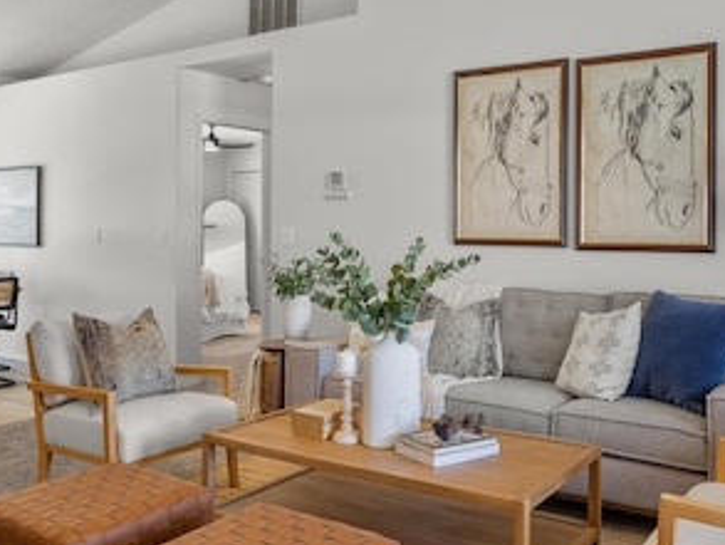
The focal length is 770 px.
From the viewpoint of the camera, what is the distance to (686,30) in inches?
149

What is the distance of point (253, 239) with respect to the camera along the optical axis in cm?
977

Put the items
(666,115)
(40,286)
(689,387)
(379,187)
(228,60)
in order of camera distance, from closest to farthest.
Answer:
(689,387), (666,115), (379,187), (228,60), (40,286)

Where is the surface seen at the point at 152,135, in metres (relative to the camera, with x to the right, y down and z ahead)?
(-1.65, -1.09, 6.15)

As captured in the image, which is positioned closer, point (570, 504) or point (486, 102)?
point (570, 504)

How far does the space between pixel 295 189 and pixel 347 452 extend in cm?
291

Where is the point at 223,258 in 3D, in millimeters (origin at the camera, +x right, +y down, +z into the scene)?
(-1675, -181, 9546)

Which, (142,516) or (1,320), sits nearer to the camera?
(142,516)

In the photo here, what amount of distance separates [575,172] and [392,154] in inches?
48.2

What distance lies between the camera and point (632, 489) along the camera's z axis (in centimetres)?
317

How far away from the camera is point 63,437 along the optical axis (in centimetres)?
349

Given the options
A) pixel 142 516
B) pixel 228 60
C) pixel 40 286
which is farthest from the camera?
pixel 40 286

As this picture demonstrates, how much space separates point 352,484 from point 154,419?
91cm

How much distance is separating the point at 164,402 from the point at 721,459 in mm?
2345

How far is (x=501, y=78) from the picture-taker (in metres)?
4.38

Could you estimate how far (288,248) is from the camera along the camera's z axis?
543 centimetres

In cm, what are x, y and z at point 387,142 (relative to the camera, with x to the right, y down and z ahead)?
(17, -84, 489)

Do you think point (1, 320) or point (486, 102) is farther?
point (1, 320)

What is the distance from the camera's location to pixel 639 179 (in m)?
3.93

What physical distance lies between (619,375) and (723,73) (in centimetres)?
159

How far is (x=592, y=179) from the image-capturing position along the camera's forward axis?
13.4ft

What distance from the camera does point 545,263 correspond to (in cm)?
429

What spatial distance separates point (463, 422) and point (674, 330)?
4.09ft
